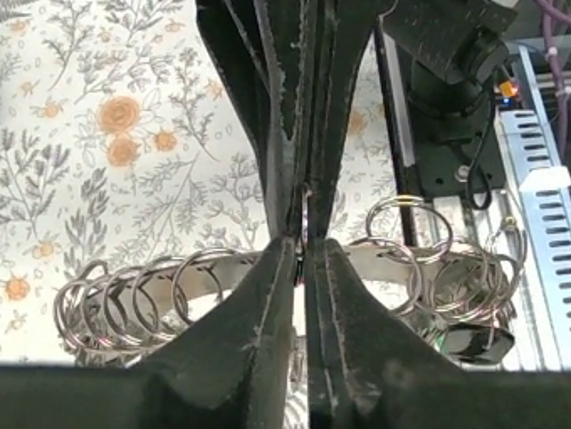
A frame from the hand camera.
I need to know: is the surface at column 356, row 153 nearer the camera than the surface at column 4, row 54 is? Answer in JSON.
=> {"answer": true}
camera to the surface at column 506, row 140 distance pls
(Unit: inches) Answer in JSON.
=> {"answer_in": 21.7}
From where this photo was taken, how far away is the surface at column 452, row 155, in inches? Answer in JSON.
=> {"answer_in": 21.3}
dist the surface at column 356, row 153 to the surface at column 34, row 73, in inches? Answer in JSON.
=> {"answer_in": 12.8}
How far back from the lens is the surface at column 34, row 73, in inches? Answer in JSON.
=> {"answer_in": 24.9}
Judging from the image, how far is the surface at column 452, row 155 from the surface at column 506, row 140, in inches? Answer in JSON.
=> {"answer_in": 2.1}
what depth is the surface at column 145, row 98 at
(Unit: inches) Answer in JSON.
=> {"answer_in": 23.9}
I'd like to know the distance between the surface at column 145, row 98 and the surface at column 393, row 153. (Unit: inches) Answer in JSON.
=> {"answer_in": 9.3}
